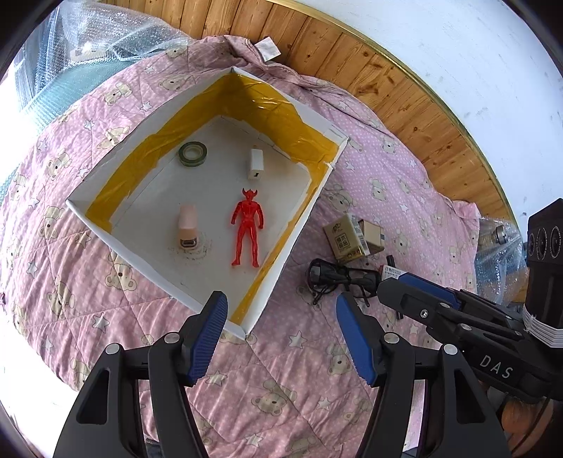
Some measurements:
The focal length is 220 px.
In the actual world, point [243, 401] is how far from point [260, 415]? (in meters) 0.037 m
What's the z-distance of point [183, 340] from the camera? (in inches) 2.9 in
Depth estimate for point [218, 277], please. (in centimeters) 28.3 cm
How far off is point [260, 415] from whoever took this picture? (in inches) 9.3 in
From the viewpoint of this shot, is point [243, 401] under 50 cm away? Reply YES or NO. YES
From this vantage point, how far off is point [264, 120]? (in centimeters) 33.6 cm
